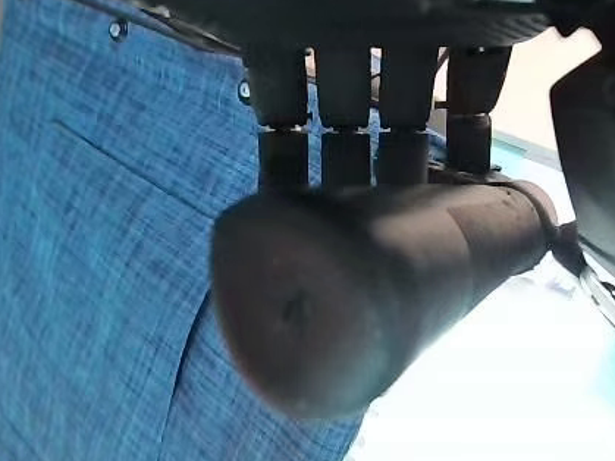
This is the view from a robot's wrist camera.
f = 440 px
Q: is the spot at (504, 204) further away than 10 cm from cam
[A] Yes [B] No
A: B
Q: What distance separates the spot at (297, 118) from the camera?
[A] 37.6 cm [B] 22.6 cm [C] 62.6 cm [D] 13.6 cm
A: D
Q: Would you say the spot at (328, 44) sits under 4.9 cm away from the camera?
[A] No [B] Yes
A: A
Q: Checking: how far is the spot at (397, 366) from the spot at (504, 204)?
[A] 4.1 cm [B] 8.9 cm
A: A
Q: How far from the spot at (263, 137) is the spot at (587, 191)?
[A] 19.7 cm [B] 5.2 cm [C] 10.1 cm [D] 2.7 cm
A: C
